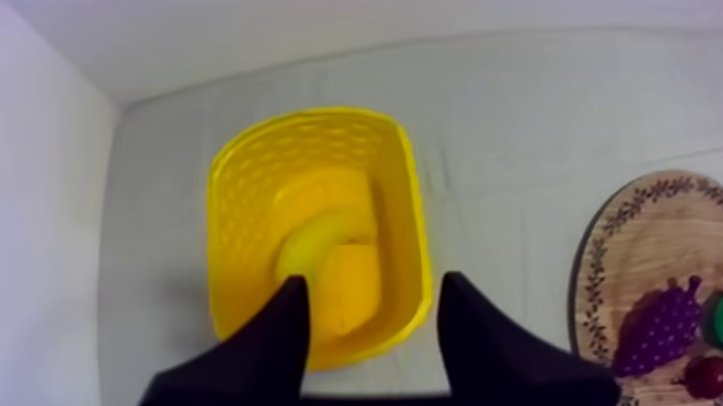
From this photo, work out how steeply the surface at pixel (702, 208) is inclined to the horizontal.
10°
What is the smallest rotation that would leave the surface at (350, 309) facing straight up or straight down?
4°
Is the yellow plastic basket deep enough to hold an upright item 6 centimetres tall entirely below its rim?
yes
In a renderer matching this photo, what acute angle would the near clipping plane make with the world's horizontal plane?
19°
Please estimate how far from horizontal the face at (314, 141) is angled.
83°
